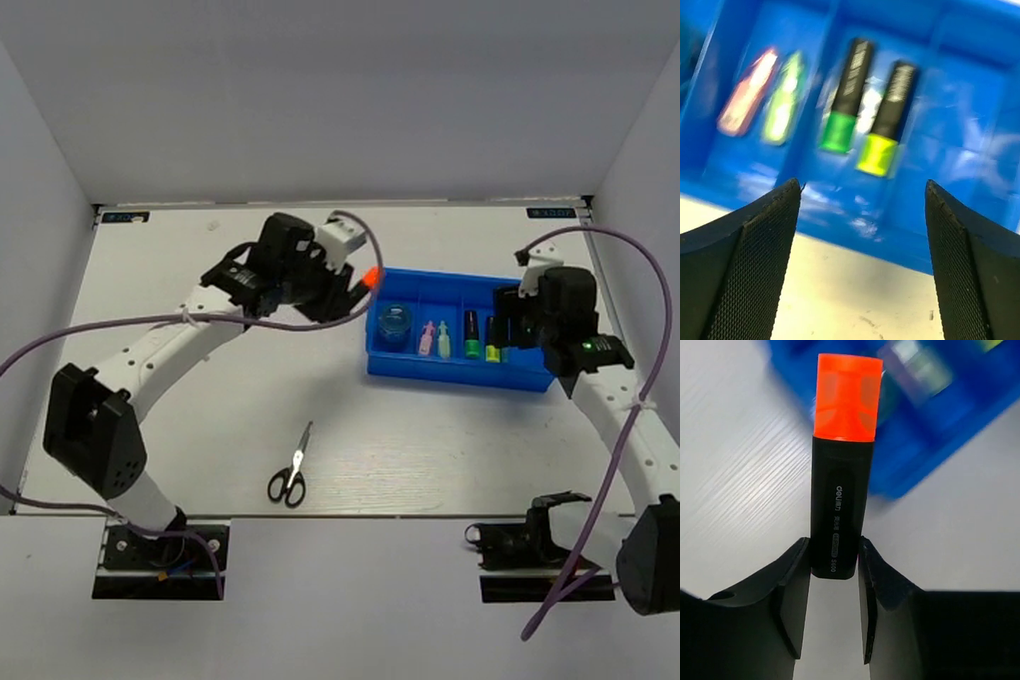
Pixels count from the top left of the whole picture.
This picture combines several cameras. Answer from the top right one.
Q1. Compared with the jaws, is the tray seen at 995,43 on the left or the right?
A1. Right

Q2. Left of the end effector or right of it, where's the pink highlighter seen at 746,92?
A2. Left

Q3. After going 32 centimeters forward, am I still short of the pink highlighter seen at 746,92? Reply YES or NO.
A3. NO

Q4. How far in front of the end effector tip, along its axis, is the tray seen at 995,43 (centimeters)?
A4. 15.6 centimeters

